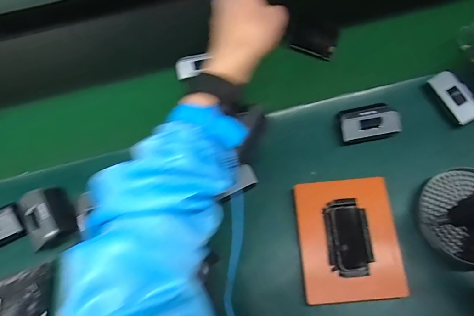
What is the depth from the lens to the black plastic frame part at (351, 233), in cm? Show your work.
Edge pixels: (343, 198), (354, 277)
Physical span across the view ≈ 9.4 cm
Apparent span = √((354 - 343)² + (277 - 198)²) = 80 px
Focal length ≈ 330 px
Depth = focal length × physical span / apparent span = 330 × 9.4 / 80 = 38.8 cm
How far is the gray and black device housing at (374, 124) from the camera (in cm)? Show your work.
Edge pixels: (340, 128), (400, 116)
Physical span across the view ≈ 8.3 cm
Apparent span = √((400 - 340)² + (128 - 116)²) = 61 px
Depth = focal length × physical span / apparent span = 330 × 8.3 / 61 = 44.9 cm
